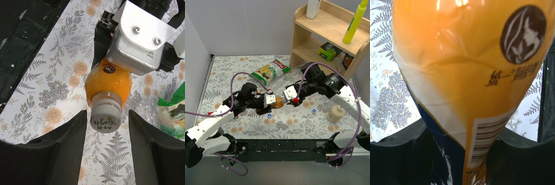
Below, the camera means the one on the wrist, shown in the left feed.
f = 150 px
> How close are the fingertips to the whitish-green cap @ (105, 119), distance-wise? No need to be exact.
It's 9 millimetres.
